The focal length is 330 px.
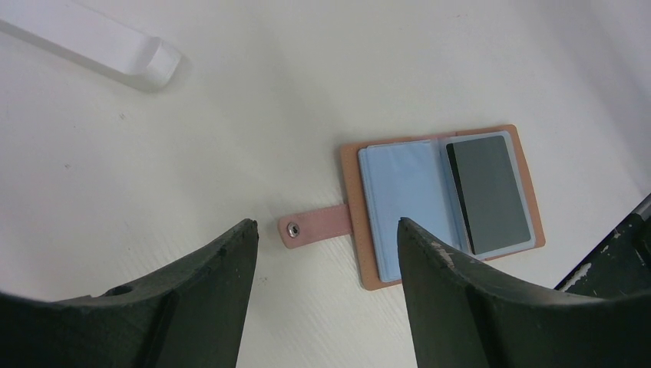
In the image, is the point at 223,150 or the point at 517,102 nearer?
the point at 223,150

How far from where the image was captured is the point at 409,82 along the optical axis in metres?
0.266

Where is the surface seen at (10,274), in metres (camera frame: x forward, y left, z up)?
(0.186, 0.181, -0.050)

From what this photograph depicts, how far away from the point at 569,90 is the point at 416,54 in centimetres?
15.8

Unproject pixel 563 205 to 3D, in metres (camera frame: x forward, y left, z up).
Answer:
(0.286, -0.202, -0.017)

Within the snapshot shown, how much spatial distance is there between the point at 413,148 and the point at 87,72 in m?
0.225

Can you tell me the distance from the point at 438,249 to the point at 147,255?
0.588 feet

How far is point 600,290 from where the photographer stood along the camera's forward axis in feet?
0.927

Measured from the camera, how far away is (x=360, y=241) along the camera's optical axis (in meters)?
0.233

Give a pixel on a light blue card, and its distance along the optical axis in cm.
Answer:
[403,199], 23.9 cm

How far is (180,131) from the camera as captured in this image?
219 mm

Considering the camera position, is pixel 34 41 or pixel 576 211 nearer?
pixel 34 41

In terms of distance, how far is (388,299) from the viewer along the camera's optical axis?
0.236 metres

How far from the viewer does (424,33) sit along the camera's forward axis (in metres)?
0.277

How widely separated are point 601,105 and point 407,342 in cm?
29.0

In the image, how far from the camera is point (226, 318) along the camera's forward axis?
103mm

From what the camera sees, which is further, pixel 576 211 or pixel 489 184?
pixel 576 211

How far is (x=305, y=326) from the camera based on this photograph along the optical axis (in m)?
0.220

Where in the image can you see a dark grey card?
(491,192)
